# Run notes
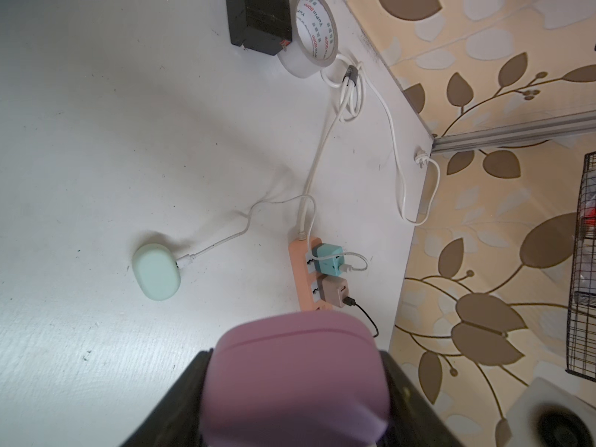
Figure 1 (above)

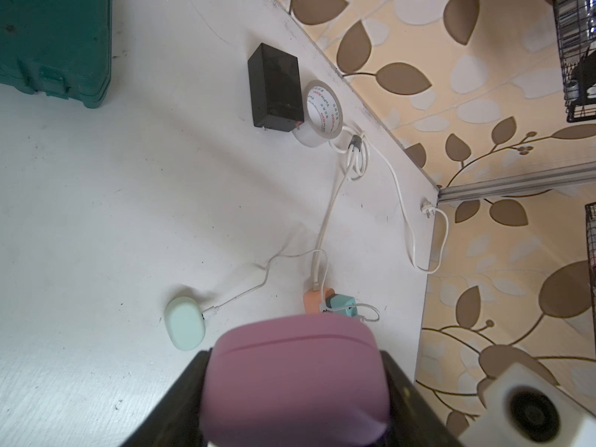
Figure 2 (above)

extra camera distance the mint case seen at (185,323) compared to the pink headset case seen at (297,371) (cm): 22.2
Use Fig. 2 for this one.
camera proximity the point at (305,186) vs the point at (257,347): point at (257,347)
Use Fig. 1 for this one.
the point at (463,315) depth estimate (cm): 63.4
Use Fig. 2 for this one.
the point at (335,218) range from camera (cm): 49.6
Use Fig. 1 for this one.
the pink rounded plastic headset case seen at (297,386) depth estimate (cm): 6.8
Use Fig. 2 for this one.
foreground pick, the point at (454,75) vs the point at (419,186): point at (454,75)
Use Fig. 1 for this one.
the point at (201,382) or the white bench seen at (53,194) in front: point at (201,382)
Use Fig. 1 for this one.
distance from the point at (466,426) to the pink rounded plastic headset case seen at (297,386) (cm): 73.2
